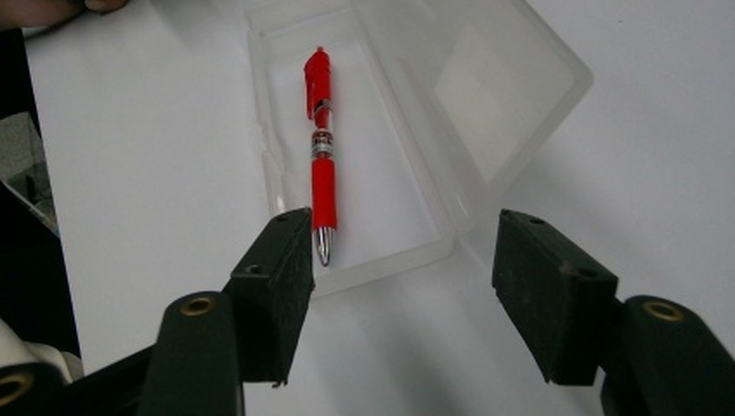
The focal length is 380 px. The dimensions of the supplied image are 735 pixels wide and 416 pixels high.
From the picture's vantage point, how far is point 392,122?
20.8 centimetres

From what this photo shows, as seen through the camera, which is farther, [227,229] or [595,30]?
[595,30]

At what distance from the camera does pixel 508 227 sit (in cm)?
9.3

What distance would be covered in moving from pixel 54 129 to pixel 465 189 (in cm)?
27.4

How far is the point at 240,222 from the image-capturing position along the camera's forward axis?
18.9cm

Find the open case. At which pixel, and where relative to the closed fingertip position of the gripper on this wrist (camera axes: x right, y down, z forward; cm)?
[484,104], offset (3.3, -4.3, 2.0)

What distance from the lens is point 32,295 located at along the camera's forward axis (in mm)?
293

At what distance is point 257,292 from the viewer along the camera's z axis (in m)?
0.070

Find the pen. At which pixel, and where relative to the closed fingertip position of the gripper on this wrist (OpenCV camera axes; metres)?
(319, 148), offset (-0.033, -0.037, 0.079)

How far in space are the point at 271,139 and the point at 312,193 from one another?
2.20 inches

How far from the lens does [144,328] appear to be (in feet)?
0.548

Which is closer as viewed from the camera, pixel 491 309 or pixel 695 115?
pixel 491 309

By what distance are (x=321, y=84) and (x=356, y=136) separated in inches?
1.53

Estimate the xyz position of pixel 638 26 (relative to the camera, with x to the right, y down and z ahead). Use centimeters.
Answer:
(15.7, -10.5, 21.6)

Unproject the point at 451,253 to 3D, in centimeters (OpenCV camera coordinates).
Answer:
(3.6, 2.0, 16.2)

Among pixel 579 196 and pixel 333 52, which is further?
pixel 333 52

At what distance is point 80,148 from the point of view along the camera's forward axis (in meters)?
0.240

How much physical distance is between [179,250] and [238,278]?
0.445 ft

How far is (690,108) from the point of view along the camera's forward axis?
182 mm
